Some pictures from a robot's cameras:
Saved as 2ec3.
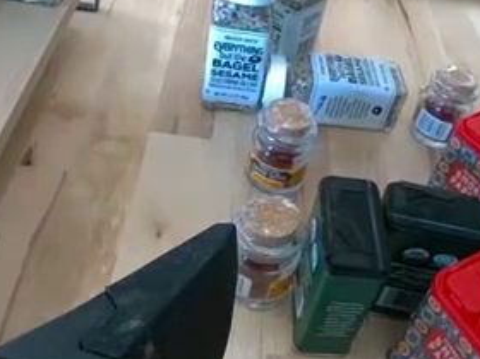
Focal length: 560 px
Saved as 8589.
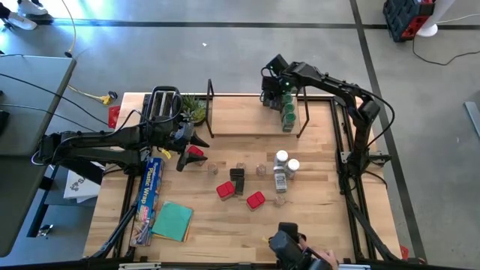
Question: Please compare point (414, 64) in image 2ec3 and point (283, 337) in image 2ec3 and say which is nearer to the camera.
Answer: Going with point (283, 337) in image 2ec3.

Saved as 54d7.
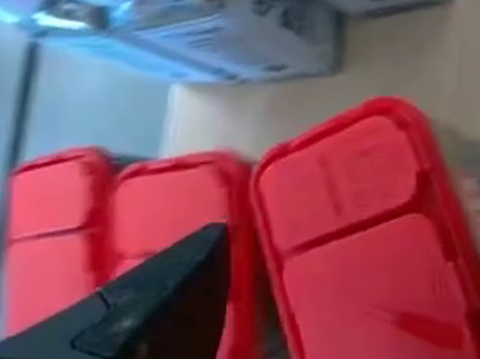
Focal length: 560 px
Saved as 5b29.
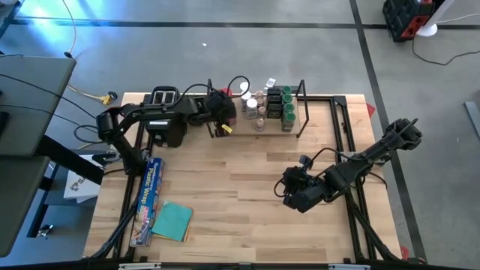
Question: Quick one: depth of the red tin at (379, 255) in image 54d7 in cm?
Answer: Looks like 11.2 centimeters.

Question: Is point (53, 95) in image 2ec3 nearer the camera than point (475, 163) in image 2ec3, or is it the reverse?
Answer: Point (475, 163) in image 2ec3 is nearer.

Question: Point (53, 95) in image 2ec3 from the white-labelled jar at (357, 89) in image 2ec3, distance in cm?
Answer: 22.2 centimeters or so.

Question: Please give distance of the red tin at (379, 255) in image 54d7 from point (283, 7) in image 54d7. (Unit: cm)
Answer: approx 9.2 centimeters

